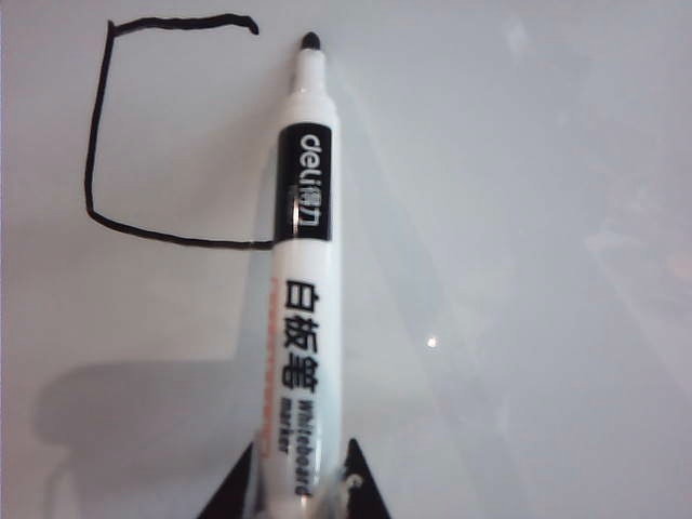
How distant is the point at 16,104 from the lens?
0.147m

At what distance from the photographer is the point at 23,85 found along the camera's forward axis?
0.145 meters

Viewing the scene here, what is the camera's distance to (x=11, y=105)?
148 millimetres

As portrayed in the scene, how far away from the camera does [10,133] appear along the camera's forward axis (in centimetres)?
14.9
